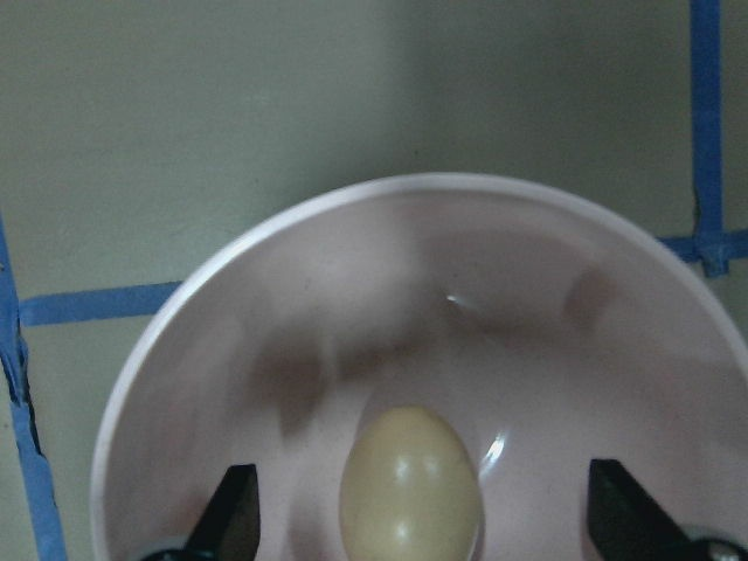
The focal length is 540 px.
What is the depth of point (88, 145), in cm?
17.1
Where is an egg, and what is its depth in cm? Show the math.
Position in the image: (411, 503)
Edge pixels: (341, 483), (477, 483)
Size in pixels = 477 − 341 = 136 px
Real size ≈ 4.1 cm
Distance = focal length × real size ÷ size in pixels = 540 × 4.1 ÷ 136 = 16.3 cm
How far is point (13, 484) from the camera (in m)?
0.19
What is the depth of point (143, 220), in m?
0.17
